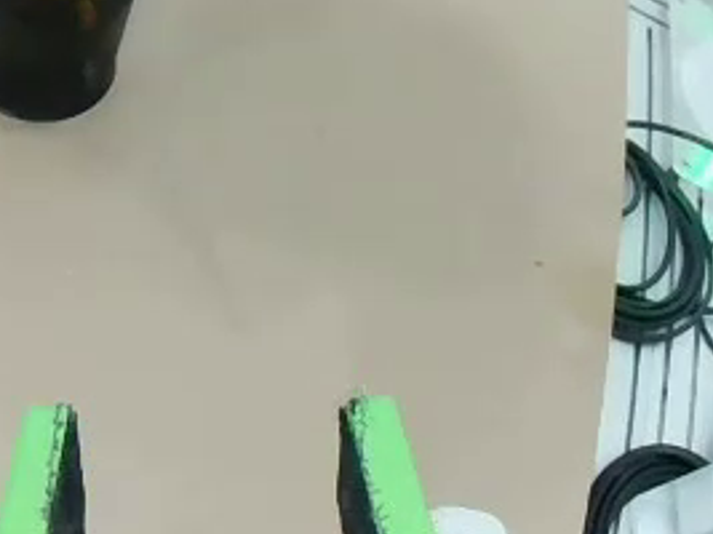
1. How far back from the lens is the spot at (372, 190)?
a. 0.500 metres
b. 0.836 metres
a
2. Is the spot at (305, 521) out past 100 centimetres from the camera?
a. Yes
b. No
b
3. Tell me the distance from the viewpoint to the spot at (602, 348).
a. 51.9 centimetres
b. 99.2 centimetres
a
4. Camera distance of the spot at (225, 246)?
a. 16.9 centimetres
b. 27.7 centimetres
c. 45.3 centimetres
c
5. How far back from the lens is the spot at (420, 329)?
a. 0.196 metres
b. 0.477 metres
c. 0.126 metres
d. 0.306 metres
b
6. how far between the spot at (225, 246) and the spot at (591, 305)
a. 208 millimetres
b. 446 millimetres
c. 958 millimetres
a
